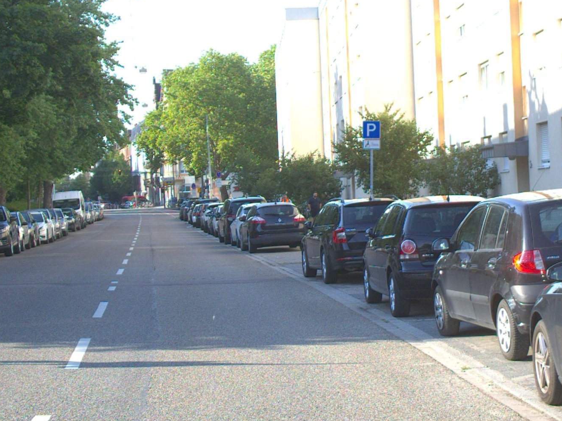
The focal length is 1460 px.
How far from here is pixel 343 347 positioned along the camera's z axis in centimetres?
1569

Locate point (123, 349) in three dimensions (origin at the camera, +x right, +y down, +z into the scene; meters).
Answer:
(-1.72, 1.51, 15.91)

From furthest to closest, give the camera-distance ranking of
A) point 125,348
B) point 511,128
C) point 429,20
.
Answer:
point 429,20 > point 511,128 > point 125,348

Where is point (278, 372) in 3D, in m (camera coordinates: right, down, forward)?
(-0.02, 1.50, 13.57)

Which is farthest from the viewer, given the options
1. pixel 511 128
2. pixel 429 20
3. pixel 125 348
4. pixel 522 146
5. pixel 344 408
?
pixel 429 20

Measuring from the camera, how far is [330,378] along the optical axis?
43.0 feet

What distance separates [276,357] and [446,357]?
5.62 ft

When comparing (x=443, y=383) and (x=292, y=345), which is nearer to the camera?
(x=443, y=383)

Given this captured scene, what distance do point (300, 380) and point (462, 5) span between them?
167 feet

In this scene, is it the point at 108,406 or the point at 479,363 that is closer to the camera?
the point at 108,406

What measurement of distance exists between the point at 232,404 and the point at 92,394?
4.44 feet

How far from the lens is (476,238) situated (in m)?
14.9

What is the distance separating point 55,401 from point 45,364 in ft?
8.86

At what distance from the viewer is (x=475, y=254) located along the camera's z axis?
587 inches

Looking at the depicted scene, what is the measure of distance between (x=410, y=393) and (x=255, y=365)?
272cm

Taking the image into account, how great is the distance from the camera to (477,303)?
1439cm

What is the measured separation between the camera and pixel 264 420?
34.9 feet

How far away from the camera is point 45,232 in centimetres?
5659

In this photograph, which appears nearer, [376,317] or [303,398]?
[303,398]

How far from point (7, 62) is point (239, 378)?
33.1 meters

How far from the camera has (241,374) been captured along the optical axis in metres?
13.5

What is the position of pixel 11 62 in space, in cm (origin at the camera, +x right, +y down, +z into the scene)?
(-784, -430, 4237)

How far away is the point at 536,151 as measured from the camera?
151ft
